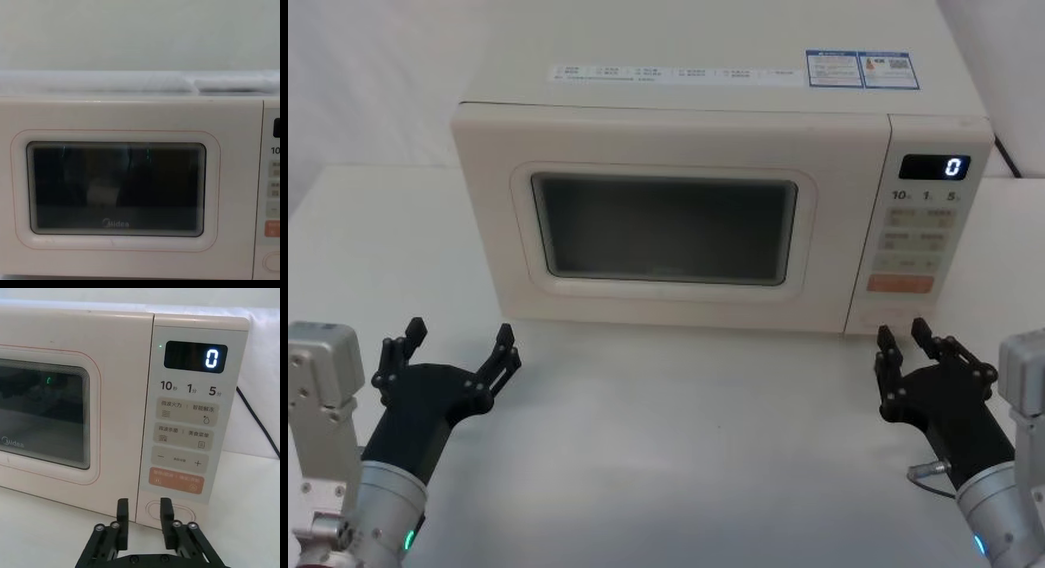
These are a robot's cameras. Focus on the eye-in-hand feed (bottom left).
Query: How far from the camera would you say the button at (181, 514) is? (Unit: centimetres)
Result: Estimated at 27.0 centimetres.
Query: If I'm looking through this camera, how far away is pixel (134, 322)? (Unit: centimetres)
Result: Around 21.1 centimetres.
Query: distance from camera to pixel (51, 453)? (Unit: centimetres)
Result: It's about 29.7 centimetres away.
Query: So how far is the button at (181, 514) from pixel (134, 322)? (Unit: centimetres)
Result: Somewhere around 21.4 centimetres.
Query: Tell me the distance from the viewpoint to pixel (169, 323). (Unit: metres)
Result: I'd say 0.204 metres.
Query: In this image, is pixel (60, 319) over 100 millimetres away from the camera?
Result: Yes
